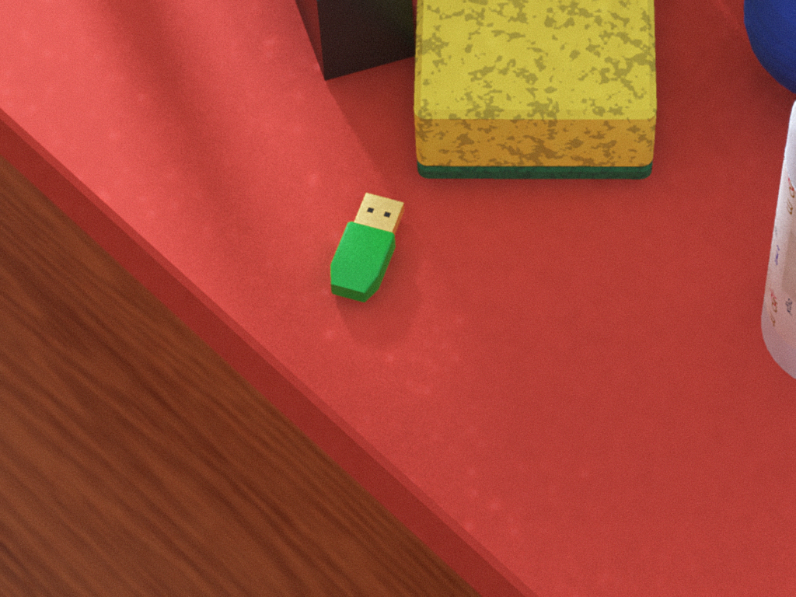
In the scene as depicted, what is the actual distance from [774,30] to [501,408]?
13.8 centimetres

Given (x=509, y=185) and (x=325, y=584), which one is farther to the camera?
(x=325, y=584)

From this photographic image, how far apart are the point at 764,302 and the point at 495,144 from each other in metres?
0.093

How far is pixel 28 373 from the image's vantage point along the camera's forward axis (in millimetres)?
1539

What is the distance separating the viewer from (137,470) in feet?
4.937

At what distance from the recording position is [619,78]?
812 millimetres

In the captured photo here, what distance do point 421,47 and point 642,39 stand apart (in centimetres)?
6.5

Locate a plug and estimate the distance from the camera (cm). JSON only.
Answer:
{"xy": [366, 249], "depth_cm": 81.5}

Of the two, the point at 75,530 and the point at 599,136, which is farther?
the point at 75,530

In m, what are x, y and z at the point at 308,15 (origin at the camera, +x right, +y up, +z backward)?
(-0.027, 0.087, -0.849)

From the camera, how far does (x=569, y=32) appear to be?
82.1 centimetres

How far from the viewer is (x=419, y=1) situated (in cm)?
83.1

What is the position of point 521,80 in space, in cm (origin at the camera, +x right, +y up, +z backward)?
(3.6, 6.4, -81.3)

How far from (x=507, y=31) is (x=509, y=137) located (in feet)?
0.106

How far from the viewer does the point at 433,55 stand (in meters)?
0.819

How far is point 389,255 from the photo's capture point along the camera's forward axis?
0.819 meters

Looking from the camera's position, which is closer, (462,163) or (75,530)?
(462,163)

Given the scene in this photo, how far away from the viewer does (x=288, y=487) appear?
1496 millimetres
